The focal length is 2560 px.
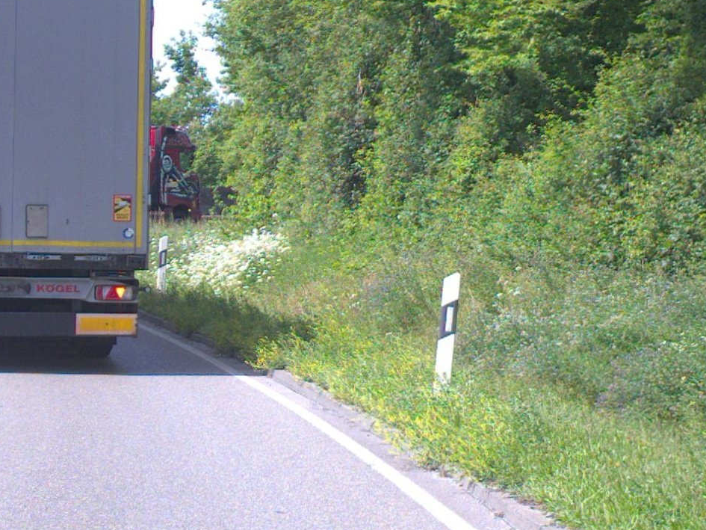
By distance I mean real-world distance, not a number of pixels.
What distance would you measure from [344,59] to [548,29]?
1094cm

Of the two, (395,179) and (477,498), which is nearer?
(477,498)

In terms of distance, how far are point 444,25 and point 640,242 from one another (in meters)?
13.8

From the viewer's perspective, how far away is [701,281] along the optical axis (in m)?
21.2

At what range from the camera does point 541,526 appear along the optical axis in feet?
40.3

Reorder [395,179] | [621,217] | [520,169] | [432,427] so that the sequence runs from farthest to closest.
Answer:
1. [395,179]
2. [520,169]
3. [621,217]
4. [432,427]

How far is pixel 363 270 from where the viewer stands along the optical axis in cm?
3842

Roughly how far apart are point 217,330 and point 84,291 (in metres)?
7.33

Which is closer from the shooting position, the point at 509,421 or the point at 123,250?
the point at 509,421

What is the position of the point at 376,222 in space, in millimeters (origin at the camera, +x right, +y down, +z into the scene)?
(398, -689, 42062)

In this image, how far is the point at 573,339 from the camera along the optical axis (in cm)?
2206

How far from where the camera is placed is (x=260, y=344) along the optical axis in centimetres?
2569

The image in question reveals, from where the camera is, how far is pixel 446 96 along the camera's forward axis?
1530 inches

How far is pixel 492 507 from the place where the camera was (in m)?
13.6

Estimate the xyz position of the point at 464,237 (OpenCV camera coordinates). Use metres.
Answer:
(1.51, -0.37, 34.83)

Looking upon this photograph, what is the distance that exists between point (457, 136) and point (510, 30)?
70.4 inches

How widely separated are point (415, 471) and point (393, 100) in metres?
27.5

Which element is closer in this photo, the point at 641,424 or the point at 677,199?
the point at 641,424

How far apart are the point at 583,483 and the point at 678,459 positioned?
1.56 m

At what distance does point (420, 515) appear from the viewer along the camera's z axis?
13.2 m

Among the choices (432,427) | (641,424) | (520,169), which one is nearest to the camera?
(432,427)

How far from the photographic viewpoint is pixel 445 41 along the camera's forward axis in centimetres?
3899

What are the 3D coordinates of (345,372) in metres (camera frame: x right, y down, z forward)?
(-0.06, 0.88, 21.13)
